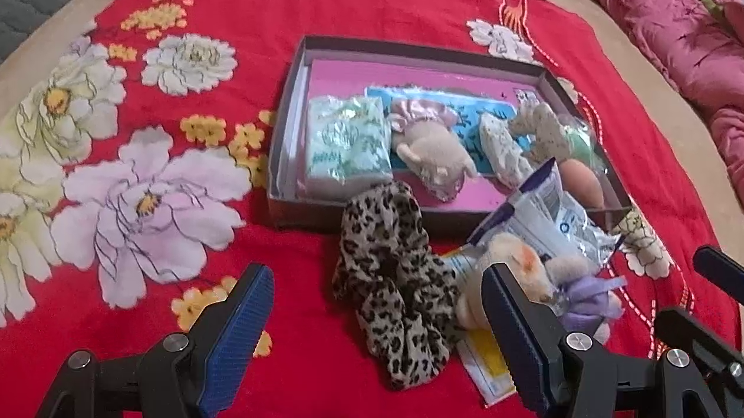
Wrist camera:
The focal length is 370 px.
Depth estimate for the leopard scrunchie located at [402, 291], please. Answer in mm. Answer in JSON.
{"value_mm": 215}
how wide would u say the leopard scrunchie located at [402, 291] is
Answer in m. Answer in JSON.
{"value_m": 0.061}
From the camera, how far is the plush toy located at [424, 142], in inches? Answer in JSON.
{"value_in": 10.6}
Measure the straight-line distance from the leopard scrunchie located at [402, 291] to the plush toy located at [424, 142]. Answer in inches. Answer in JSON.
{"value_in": 4.3}
